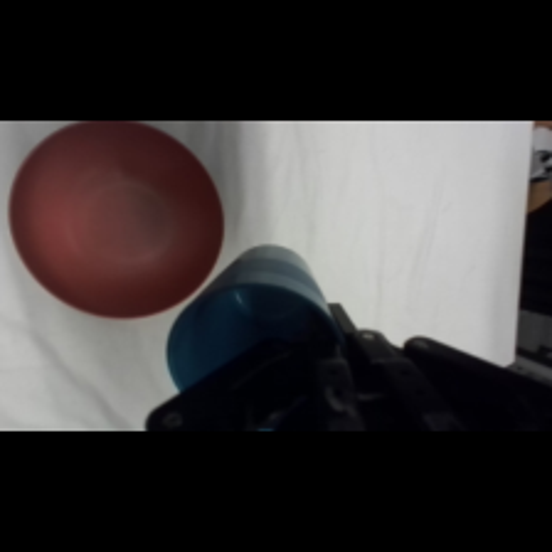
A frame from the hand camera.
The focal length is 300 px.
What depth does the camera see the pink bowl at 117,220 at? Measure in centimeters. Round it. around 31 centimetres
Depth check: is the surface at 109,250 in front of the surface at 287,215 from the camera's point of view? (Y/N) Y
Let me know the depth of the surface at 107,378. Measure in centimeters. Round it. around 34 centimetres
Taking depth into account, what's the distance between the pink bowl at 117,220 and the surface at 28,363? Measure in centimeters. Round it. around 17 centimetres
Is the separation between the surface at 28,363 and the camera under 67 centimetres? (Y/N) Y
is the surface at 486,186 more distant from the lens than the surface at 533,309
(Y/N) N
